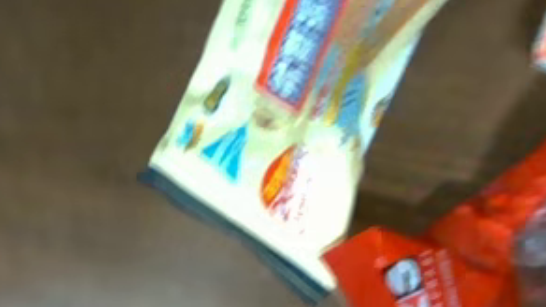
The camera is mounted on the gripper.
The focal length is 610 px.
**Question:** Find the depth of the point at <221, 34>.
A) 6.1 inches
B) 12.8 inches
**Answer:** B

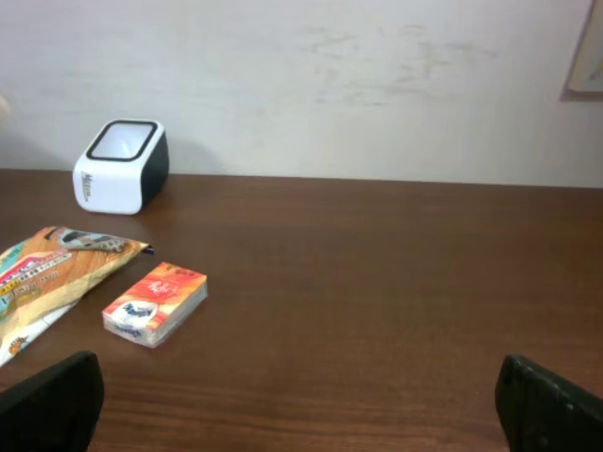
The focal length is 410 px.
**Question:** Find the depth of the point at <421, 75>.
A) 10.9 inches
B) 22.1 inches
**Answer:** B

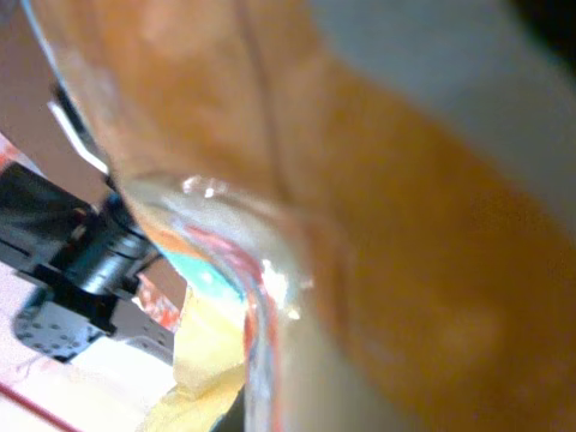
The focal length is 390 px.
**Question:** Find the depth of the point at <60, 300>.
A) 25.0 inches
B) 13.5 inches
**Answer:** B

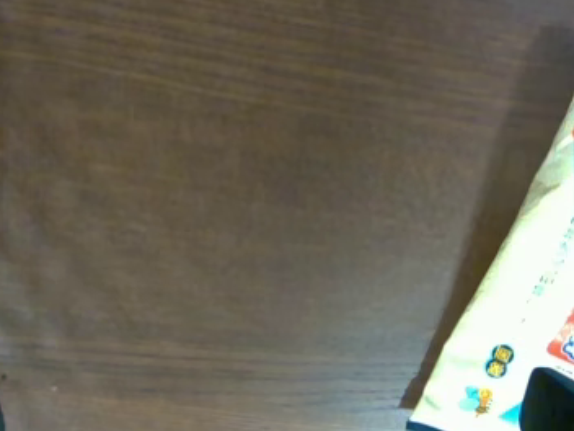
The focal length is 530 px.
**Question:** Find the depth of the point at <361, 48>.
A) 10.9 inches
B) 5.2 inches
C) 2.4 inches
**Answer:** A

